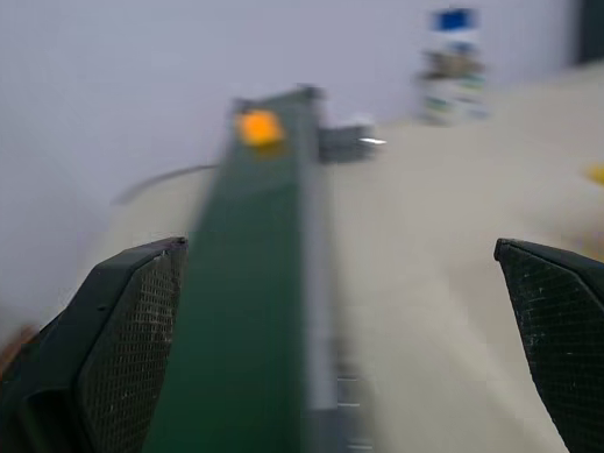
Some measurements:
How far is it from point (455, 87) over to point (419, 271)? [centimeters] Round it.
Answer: 33 centimeters
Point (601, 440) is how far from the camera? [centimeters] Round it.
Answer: 7 centimeters
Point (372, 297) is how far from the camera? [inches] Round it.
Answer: 13 inches
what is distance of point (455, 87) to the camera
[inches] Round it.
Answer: 23 inches
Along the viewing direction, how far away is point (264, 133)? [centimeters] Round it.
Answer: 51 centimeters
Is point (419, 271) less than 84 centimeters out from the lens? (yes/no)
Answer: yes
